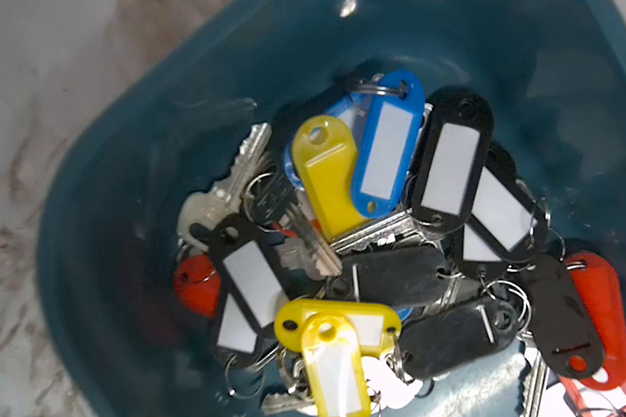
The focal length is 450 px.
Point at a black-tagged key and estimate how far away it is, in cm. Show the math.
Pixel: (469, 332)
Edge pixels: (402, 357), (516, 312)
Span in the image = sqrt((516 - 402)^2 + (357 - 312)^2) = 123 px
Real span: about 4.8 cm
Distance from the camera = focal length * real span / span in the image = 450 * 4.8 / 123 = 17.6 cm
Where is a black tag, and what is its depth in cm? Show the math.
Pixel: (562, 329)
Edge pixels: (533, 268), (585, 377)
Span in the image = sqrt((585 - 533)^2 + (377 - 268)^2) = 121 px
Real span: about 4.4 cm
Distance from the camera = focal length * real span / span in the image = 450 * 4.4 / 121 = 16.4 cm
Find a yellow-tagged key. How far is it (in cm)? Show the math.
Pixel: (327, 154)
Edge pixels: (310, 118), (355, 227)
Span in the image = sqrt((355 - 310)^2 + (227 - 118)^2) = 118 px
Real span: about 4.0 cm
Distance from the camera = focal length * real span / span in the image = 450 * 4.0 / 118 = 15.3 cm
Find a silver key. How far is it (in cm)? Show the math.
Pixel: (206, 207)
Edge pixels: (183, 239), (270, 134)
Span in the image = sqrt((270 - 183)^2 + (239 - 134)^2) = 136 px
Real span: about 5.2 cm
Distance from the camera = focal length * real span / span in the image = 450 * 5.2 / 136 = 17.2 cm
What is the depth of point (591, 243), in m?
0.165
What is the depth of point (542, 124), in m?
0.151
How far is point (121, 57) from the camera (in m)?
0.174
